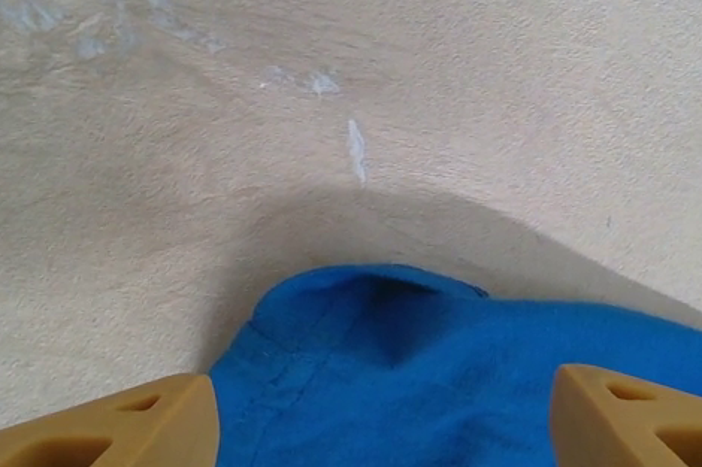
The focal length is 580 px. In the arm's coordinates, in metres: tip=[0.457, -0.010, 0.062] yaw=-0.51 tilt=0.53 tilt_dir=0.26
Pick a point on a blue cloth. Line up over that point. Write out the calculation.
Blue cloth: at (384, 390)
Going straight down, the gripper lands at: (308, 316)
Offset right in the image ≈ 0.019 m
Offset up in the image ≈ -0.019 m
Image right, in the arm's axes = (cos(yaw), sin(yaw)) = (cos(-0.51), sin(-0.51)) = (0.873, -0.488)
Image up, in the arm's axes = (-sin(yaw), cos(yaw)) = (0.488, 0.873)
Move = offset right · image right + offset up · image up = 0.019 · (0.873, -0.488) + (-0.019) · (0.488, 0.873) = (0.007, -0.026) m
New position = tip + move = (0.457, -0.010) + (0.007, -0.026) = (0.464, -0.036) m
Distance to move = √(0.007² + (-0.026)²) = 0.027 m
Already lined up (within 0.02 m)? 0.027 ≥ 0.02, so no
